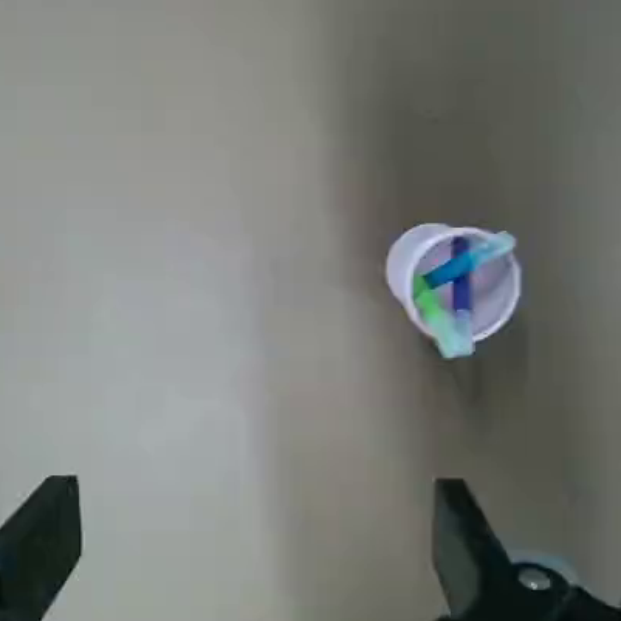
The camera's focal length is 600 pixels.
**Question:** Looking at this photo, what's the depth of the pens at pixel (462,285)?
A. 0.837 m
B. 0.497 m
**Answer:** B

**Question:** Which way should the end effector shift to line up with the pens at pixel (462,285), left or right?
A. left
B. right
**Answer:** B

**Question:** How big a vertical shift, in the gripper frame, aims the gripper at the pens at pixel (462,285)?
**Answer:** up: 0.012 m

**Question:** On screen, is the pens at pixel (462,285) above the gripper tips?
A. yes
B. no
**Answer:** A

